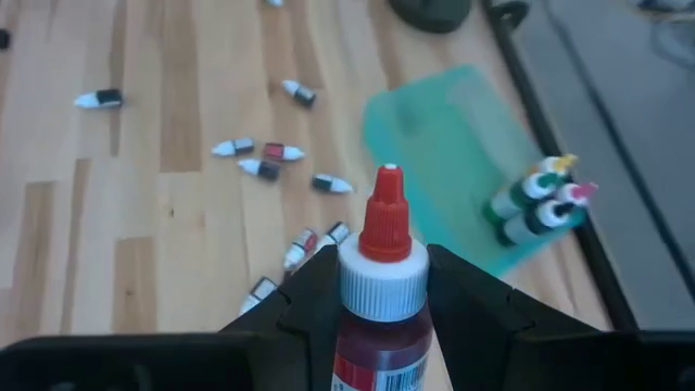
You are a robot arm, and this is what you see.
Right now, the red food coloring bottle located at (379, 284) is eighteen millimetres from the gripper tips.
